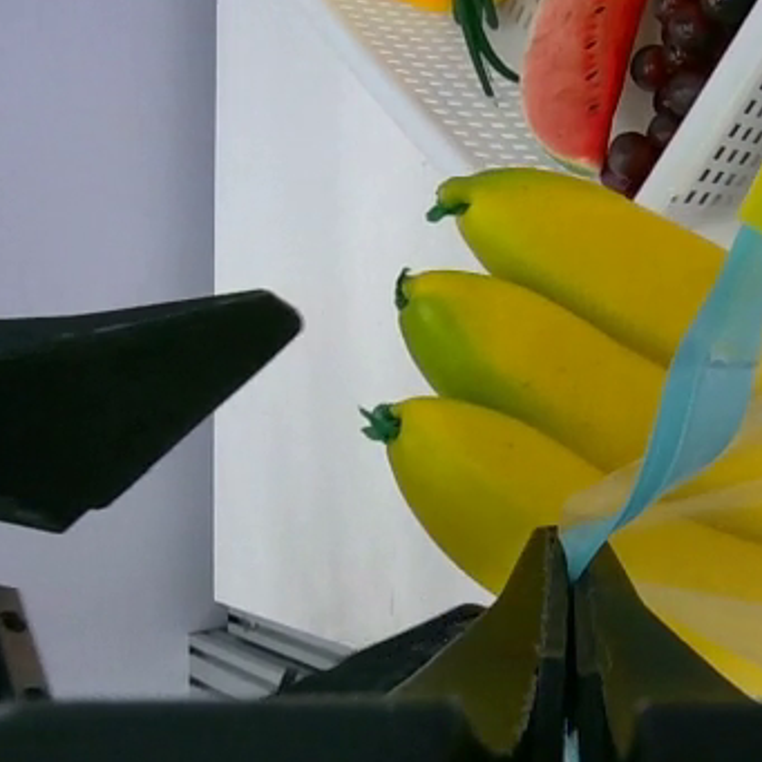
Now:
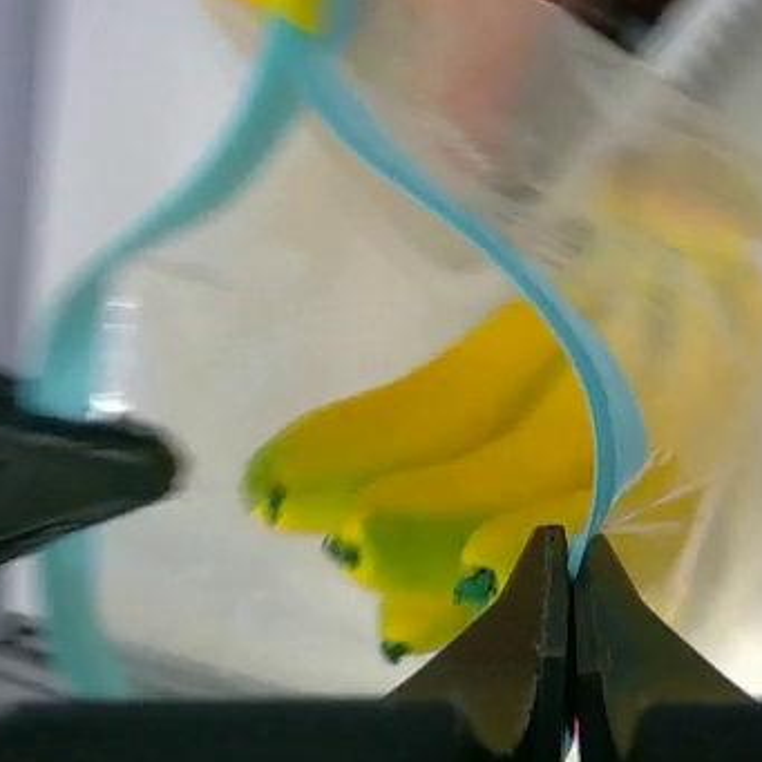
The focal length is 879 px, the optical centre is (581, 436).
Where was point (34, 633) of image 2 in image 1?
[239, 621]
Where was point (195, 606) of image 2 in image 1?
[367, 600]
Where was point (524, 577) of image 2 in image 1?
on the gripper
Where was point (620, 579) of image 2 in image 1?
on the gripper
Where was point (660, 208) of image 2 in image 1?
out of view
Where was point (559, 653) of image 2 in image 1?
on the gripper
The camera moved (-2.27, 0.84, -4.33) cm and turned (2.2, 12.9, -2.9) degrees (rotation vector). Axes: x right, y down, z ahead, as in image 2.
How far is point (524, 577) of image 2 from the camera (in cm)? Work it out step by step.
Same point in image 1: it moves with the camera, so can't triangulate
Depth ≈ 12.0 cm
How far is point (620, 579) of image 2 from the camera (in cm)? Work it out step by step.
Same point in image 1: it moves with the camera, so can't triangulate
Depth ≈ 11.9 cm
